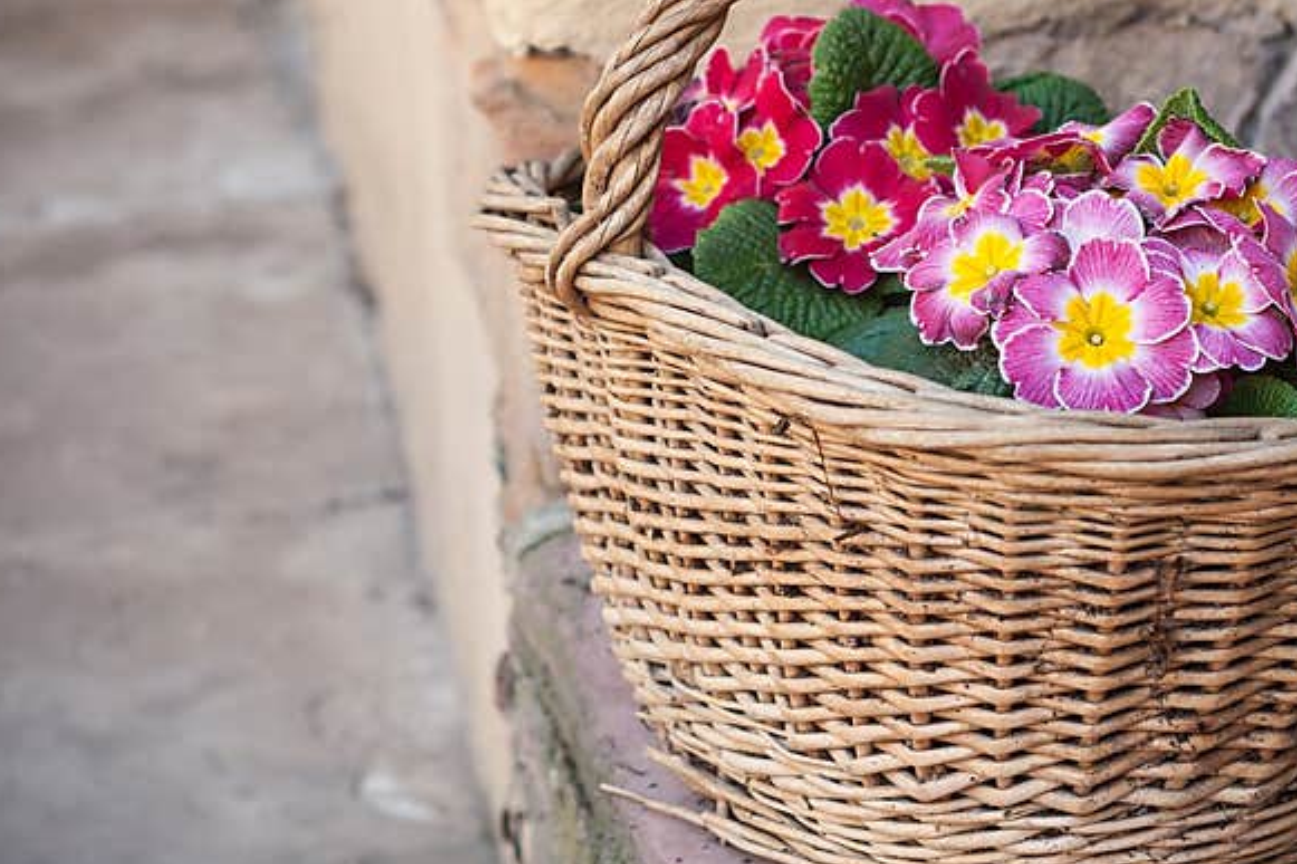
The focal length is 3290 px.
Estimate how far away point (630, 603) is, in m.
0.86
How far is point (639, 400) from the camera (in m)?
0.81
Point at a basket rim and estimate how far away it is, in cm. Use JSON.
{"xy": [1110, 438], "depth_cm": 72.1}
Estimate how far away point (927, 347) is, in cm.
78.8
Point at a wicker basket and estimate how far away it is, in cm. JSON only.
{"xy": [1019, 541], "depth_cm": 74.6}
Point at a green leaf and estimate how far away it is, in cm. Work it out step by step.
Position in the image: (771, 275)
Edge pixels: (706, 228), (849, 327)
Size in pixels = sqrt((849 - 706)**2 + (327 - 228)**2) = 174 px
Real size ~ 4.3 cm
Distance = focal length * real size / size in pixels = 3290 * 4.3 / 174 = 81.3 cm
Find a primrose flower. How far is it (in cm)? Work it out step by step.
Position in the image: (1097, 333)
Edge pixels: (998, 342), (1188, 327)
Size in pixels = sqrt((1188 - 998)**2 + (342 - 327)**2) = 191 px
Real size ~ 4.3 cm
Distance = focal length * real size / size in pixels = 3290 * 4.3 / 191 = 74.1 cm
